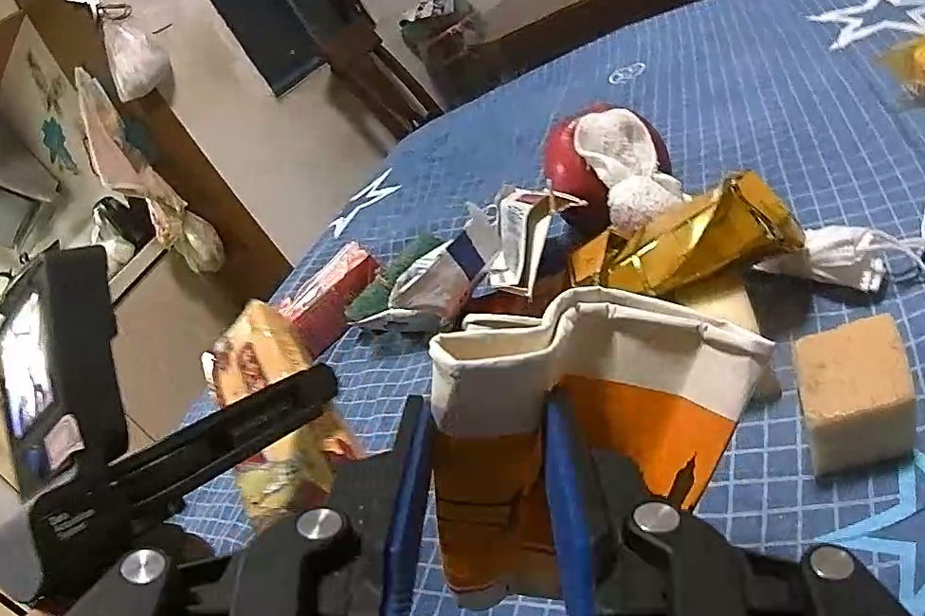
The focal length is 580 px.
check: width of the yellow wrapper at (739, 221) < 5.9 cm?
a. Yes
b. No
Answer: a
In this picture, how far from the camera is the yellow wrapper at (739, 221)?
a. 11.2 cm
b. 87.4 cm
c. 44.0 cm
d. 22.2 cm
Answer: d
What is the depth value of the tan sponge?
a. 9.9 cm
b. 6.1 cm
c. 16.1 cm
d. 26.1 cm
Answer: c
